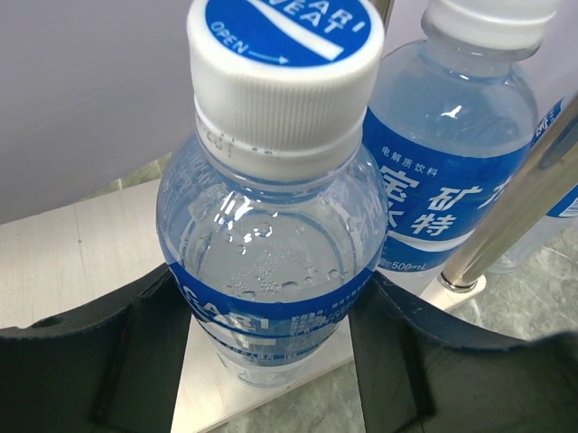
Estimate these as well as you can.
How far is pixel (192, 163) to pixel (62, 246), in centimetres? It comes to 23.4 centimetres.
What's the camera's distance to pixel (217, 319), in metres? It's roughly 0.098 metres from the lens.
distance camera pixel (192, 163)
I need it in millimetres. Close to 86 millimetres.
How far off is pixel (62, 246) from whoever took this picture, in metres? Close to 0.265 metres.
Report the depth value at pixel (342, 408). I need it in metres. The depth is 0.264 metres.
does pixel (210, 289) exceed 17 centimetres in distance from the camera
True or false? False.
